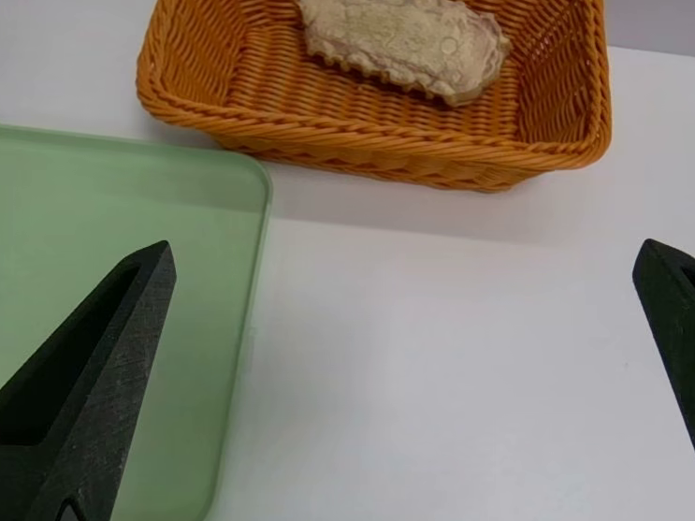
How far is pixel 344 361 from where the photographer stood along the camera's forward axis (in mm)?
389

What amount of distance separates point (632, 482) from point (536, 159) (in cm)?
20.5

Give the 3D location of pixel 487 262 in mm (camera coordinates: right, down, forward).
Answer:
(99, 2, 428)

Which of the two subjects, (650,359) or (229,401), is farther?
(650,359)

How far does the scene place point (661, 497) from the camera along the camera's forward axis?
360 mm

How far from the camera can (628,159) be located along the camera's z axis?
47.6 cm

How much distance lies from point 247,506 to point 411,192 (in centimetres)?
24.4

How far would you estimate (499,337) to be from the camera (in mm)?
402

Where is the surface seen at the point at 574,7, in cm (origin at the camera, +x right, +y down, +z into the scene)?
(16.3, -18.1, 44.0)

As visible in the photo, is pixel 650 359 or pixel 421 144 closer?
pixel 421 144

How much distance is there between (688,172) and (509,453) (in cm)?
27.2

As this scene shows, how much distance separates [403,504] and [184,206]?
248mm

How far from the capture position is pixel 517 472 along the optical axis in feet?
1.19

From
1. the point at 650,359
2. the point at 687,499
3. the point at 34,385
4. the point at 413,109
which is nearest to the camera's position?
the point at 34,385

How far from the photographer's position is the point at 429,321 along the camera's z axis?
1.328 ft

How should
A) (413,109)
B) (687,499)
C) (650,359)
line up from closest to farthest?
1. (687,499)
2. (650,359)
3. (413,109)

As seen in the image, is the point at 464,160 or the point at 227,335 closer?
the point at 464,160

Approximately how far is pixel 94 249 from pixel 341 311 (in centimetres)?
17.3

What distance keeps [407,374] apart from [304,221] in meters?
0.13

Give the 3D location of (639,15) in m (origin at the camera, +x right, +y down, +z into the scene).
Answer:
(0.238, -0.200, 0.501)

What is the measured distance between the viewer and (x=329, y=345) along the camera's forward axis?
39.3 centimetres

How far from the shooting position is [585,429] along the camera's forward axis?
376 millimetres

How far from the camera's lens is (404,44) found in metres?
0.44
